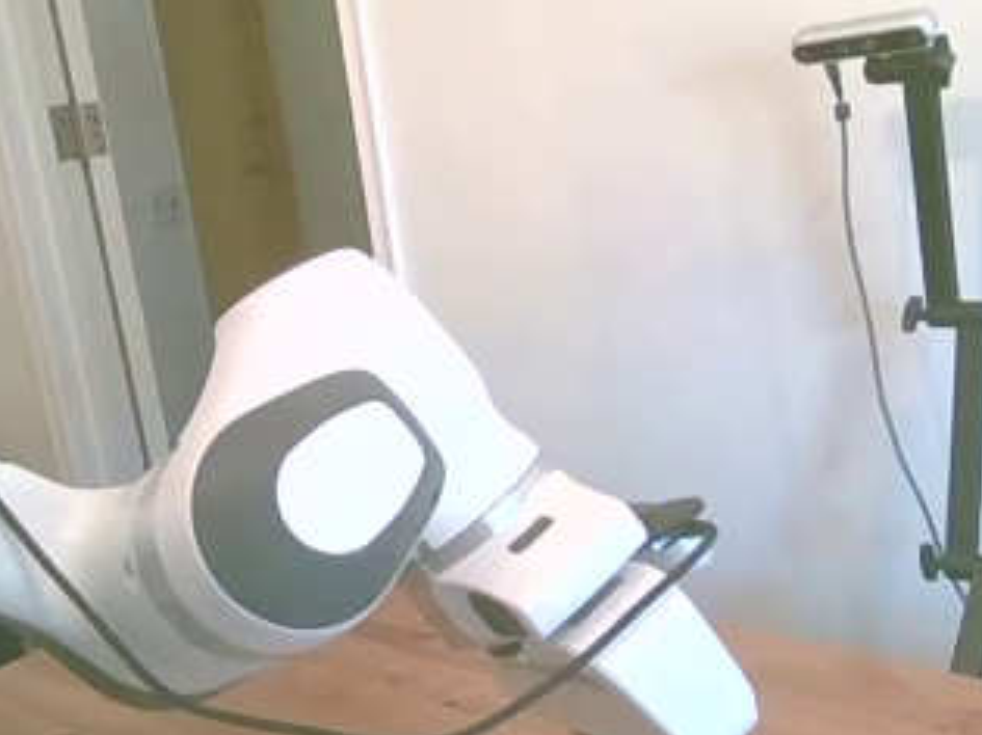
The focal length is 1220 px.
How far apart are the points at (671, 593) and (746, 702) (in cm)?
5.0
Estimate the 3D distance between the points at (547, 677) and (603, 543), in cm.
11.2
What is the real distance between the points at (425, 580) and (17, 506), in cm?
17.1
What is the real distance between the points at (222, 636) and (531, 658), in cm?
17.2
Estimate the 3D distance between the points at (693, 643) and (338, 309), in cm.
19.3
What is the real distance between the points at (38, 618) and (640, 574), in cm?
24.6
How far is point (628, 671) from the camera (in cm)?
46.3
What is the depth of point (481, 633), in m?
0.513
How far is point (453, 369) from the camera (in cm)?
51.9
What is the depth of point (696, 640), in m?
0.472
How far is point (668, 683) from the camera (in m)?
0.465
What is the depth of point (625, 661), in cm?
46.4
